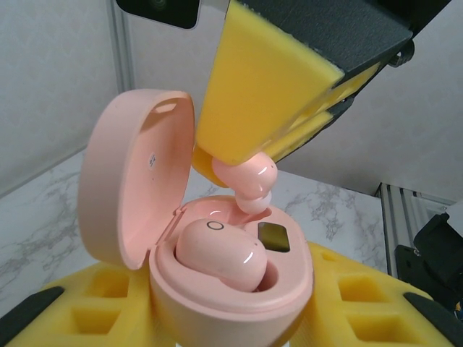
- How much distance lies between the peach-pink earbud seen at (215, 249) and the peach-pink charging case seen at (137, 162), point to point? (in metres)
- 0.028 m
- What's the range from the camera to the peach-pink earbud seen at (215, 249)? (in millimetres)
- 58 mm
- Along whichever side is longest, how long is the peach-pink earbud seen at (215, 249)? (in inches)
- 0.8 in
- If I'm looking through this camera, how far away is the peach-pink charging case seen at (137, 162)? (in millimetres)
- 67 mm
